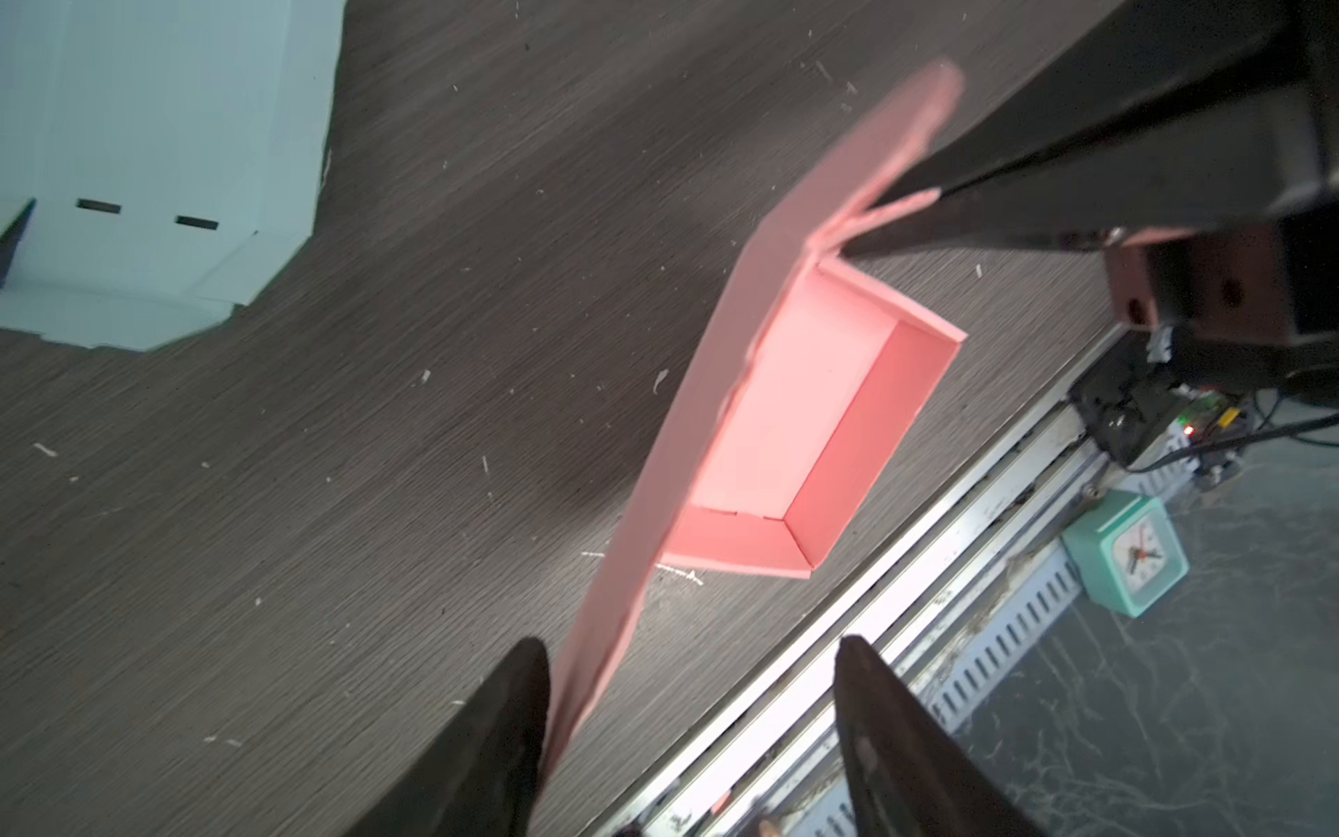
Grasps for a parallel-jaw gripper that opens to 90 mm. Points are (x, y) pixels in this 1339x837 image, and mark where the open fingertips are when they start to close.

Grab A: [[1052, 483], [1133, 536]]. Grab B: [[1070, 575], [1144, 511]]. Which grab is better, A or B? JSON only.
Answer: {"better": "B", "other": "finger_hits_object"}

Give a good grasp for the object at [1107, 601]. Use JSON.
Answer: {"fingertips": [[1057, 541], [1128, 483]]}

